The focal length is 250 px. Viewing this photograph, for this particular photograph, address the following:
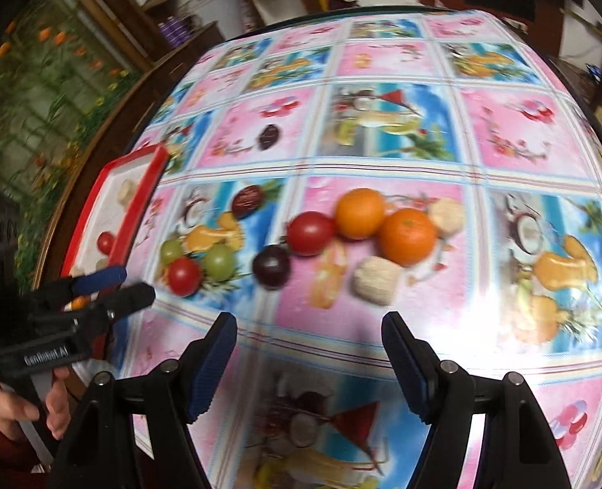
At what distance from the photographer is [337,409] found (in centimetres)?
12.8

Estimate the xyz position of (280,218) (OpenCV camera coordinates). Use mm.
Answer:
(-16, -20, 197)

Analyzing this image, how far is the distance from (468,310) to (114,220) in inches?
16.90

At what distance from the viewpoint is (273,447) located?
4.92 inches

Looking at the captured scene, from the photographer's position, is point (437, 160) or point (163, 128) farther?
point (163, 128)

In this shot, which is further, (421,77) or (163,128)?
(163,128)

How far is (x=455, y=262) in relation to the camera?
0.458ft

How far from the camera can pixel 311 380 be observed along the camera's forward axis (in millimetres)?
141

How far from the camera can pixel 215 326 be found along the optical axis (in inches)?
3.83

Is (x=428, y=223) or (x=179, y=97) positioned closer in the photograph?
(x=428, y=223)

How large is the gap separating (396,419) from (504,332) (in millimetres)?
85

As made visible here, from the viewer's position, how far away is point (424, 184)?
6.62 inches

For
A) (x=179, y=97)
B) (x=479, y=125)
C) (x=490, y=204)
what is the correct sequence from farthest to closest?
(x=179, y=97) → (x=479, y=125) → (x=490, y=204)

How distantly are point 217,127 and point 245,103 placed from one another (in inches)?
1.99

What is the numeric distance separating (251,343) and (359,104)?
241 mm

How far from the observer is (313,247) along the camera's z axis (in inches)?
6.14

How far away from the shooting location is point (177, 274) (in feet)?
0.58

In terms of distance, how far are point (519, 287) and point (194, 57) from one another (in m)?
1.65

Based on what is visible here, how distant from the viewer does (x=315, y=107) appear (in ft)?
0.79

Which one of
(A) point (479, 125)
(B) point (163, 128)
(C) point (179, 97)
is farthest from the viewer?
(C) point (179, 97)

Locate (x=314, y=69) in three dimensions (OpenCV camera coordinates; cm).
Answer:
(1.6, -24.0, 28.2)

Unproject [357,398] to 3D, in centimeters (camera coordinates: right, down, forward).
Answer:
(3.3, 9.3, 12.7)

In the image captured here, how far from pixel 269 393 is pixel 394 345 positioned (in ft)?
0.33
